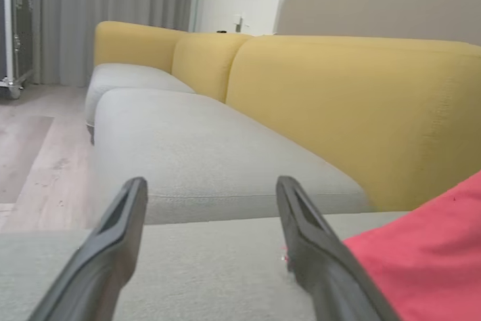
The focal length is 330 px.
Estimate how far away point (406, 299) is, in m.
0.248
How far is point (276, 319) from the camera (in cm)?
26.1
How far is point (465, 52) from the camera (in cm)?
66.4
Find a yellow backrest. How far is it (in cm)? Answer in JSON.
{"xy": [402, 108], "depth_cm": 71.9}
